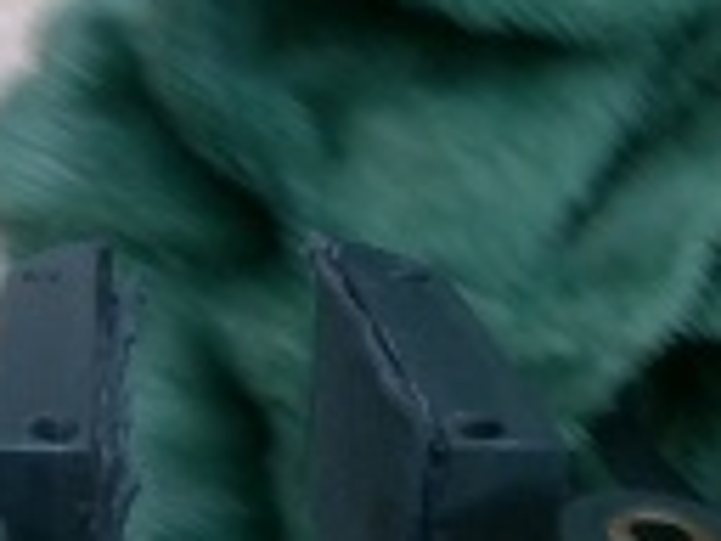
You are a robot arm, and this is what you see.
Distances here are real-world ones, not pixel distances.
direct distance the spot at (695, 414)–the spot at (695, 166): 0.04m.
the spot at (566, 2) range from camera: 0.15m.
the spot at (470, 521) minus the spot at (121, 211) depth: -0.06m.
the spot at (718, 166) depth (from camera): 0.16m.
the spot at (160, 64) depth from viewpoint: 0.15m.
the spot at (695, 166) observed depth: 0.16m.
